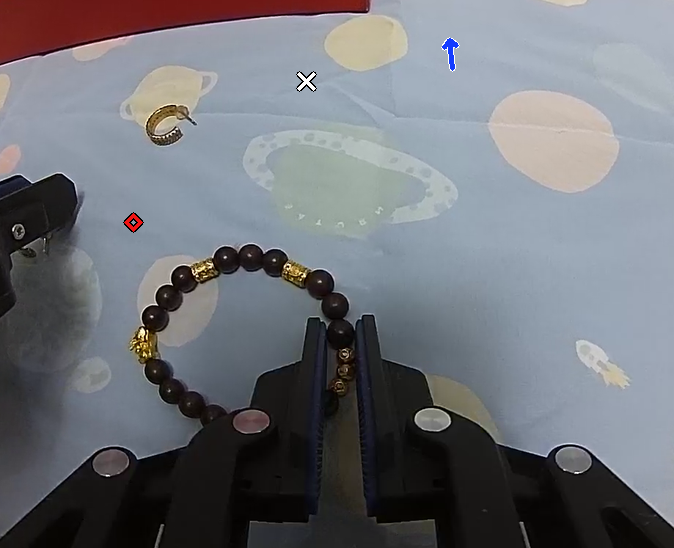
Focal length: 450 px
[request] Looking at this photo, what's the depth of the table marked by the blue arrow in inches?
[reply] Approximately 6.5 inches.
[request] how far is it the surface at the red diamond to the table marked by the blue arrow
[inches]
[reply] 5.6 inches or so.
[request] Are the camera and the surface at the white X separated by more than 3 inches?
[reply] Yes.
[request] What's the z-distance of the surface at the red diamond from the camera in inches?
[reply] It's about 6.0 inches away.
